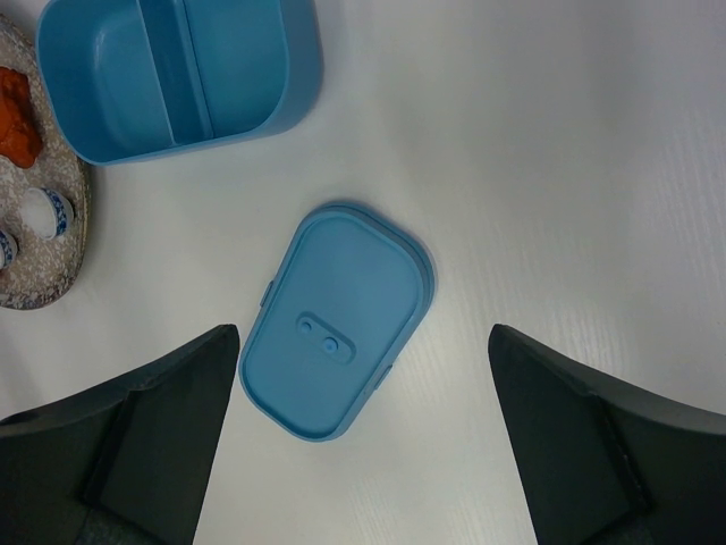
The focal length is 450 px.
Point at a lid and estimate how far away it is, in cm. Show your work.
Position in the image: (346, 300)
Endpoints: (271, 283), (393, 360)
Apparent size = √((393 - 271)² + (360 - 283)²) = 144 px
Physical size ≈ 10.0 cm
Distance = focal length · physical size / apparent size = 450 · 10.0 / 144 = 31.2 cm
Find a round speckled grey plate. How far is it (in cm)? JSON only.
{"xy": [43, 269], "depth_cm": 40.7}
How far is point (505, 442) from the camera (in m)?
0.290
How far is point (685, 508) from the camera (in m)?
0.061
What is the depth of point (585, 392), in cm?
8.8
